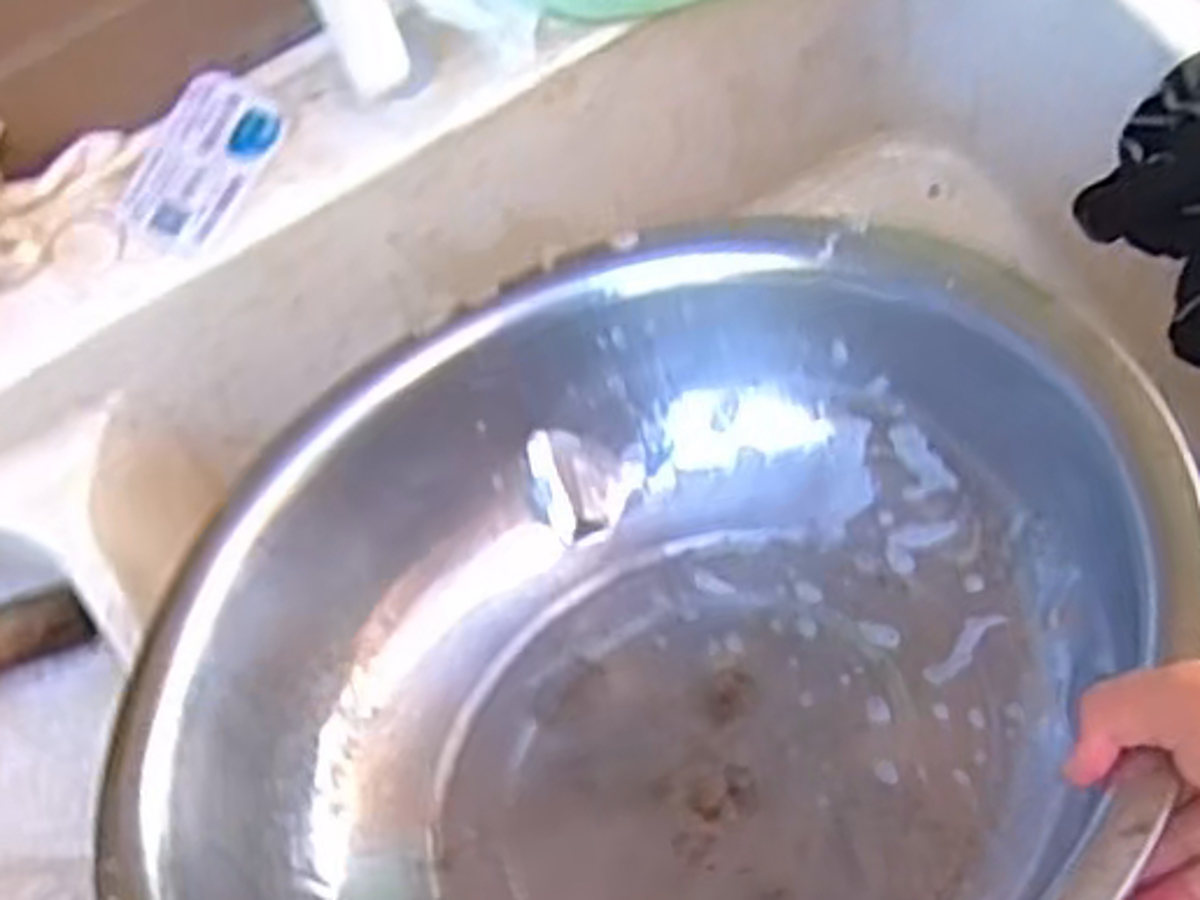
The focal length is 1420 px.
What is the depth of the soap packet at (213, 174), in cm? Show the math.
Endpoints: (251, 85), (141, 243)
Real span ≈ 8.8 cm
Span in pixels = √((251 − 141)² + (243 − 85)²) = 193 px
Distance from the camera = focal length × real span / span in pixels = 1420 × 8.8 / 193 = 64.7 cm
